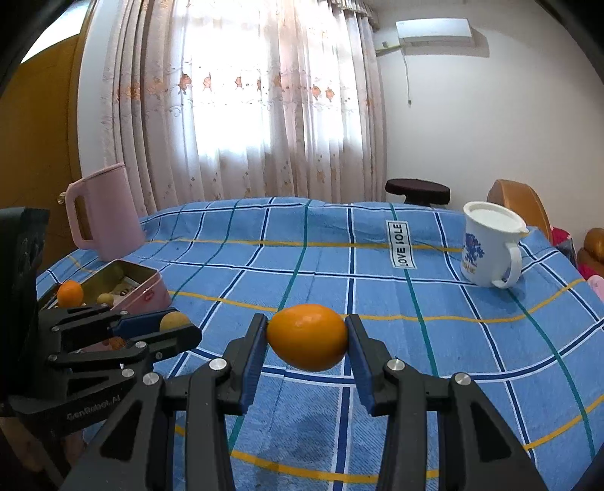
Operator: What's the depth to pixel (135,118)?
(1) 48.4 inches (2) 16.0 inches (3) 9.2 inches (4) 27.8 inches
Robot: 4
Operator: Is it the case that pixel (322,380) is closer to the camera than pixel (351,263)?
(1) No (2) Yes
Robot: 2
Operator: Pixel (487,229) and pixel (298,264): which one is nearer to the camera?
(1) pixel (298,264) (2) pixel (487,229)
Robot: 2
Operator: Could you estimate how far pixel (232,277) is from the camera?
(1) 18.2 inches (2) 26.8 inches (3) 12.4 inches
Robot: 3
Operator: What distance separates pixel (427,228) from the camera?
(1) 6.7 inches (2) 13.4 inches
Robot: 2
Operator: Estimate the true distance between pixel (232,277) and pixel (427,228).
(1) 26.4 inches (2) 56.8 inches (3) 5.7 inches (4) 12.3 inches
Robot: 4
